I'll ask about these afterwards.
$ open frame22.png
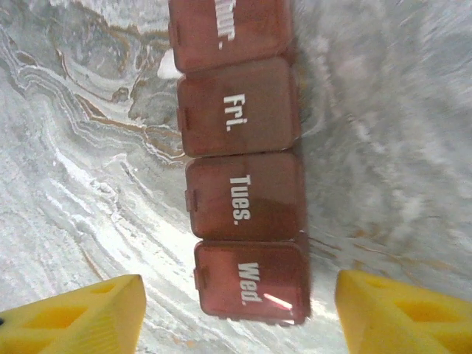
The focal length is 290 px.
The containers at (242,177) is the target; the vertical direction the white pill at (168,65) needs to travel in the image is down.
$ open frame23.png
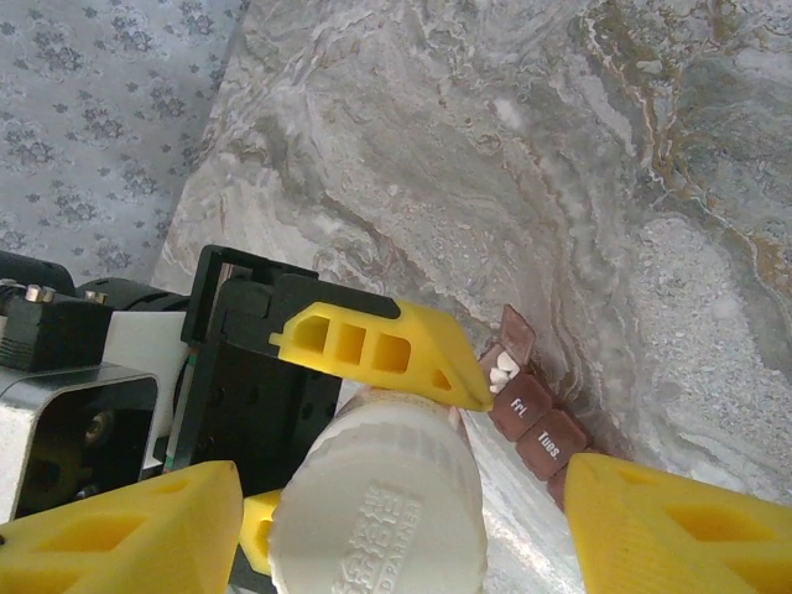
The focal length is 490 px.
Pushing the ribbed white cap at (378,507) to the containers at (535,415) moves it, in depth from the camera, farther
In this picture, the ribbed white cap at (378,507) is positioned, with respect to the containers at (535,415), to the left.
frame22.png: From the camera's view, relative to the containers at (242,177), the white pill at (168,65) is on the left.
